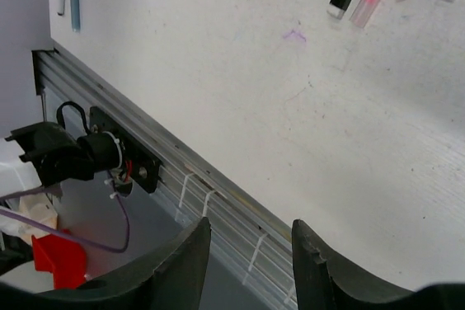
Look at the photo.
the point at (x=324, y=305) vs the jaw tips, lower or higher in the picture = lower
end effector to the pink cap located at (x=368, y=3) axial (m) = 0.201
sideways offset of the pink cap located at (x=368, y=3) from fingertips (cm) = 9.0 to the right
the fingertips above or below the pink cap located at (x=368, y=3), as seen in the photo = below
